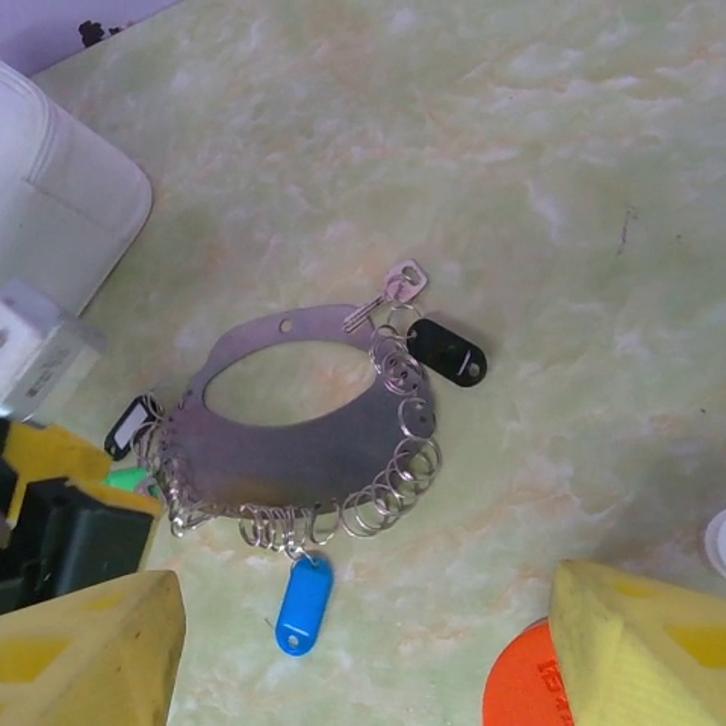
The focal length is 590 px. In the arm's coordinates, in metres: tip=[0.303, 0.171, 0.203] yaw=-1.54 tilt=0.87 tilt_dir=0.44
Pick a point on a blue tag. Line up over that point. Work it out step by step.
Blue tag: at (312, 575)
Where the gripper would land: (551, 577)
Error right in the picture ~ -0.114 m
Error up in the picture ~ 0.004 m
Picture right, in the arm's axes = (cos(yaw), sin(yaw)) = (cos(-1.54), sin(-1.54)) = (0.031, -1.000)
Picture up, in the arm's axes = (-sin(yaw), cos(yaw)) = (1.000, 0.031)
Move = error right * picture right + error up * picture up = -0.114 * (0.031, -1.000) + 0.004 * (1.000, 0.031) = (0.000, 0.114) m
Target = tip + move = (0.303, 0.171) + (0.000, 0.114) = (0.303, 0.285) m
Length of the move = sqrt(0.000**2 + 0.114**2) = 0.114 m
Lined up before moving (within 0.02 m)? 0.114 >= 0.02, so no
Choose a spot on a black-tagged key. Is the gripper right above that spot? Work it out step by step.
Black-tagged key: at (436, 347)
Where the gripper would land: (551, 577)
Error right in the picture ~ -0.043 m
Error up in the picture ~ 0.112 m
Picture right, in the arm's axes = (cos(yaw), sin(yaw)) = (cos(-1.54), sin(-1.54)) = (0.031, -1.000)
Picture up, in the arm's axes = (-sin(yaw), cos(yaw)) = (1.000, 0.031)
Move = error right * picture right + error up * picture up = -0.043 * (0.031, -1.000) + 0.112 * (1.000, 0.031) = (0.111, 0.046) m
Target = tip + move = (0.303, 0.171) + (0.111, 0.046) = (0.414, 0.217) m
Length of the move = sqrt(0.111**2 + 0.046**2) = 0.120 m
Lined up (within 0.02 m)? 0.120 >= 0.02, so no
